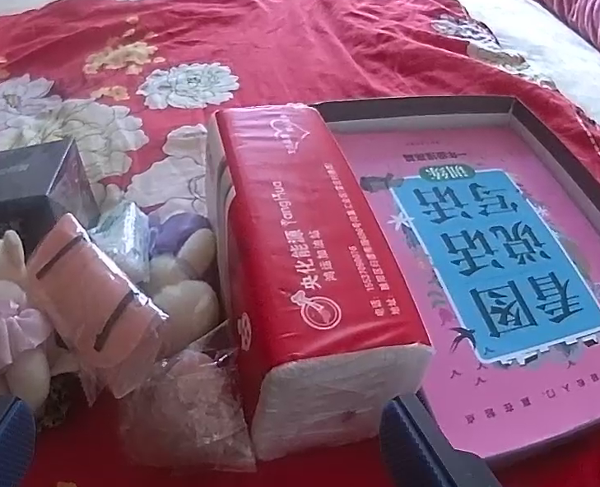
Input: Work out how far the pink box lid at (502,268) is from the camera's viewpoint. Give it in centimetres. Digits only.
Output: 33.4
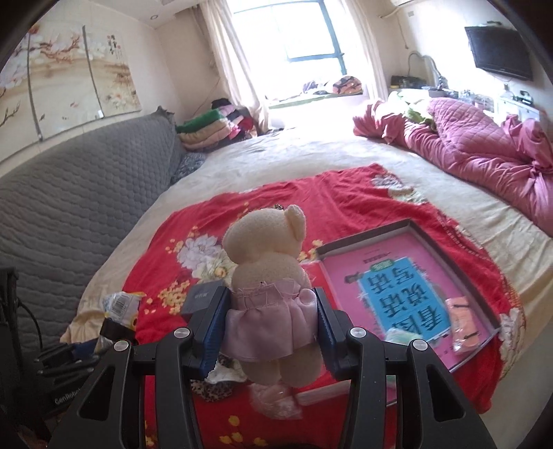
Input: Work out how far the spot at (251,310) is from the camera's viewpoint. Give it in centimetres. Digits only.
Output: 9.5
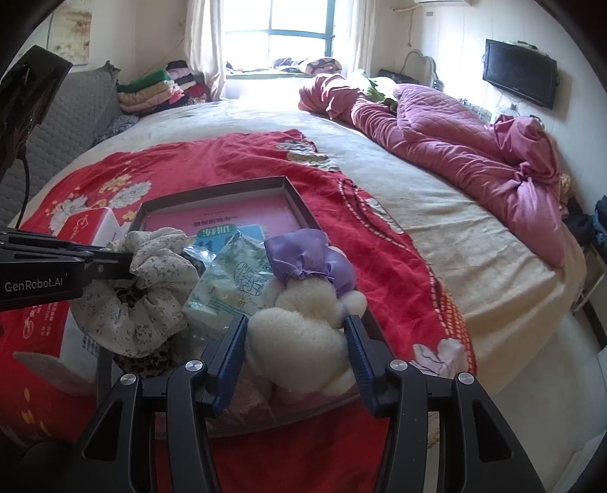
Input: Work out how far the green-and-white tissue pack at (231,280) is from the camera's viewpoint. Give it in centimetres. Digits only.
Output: 14.5
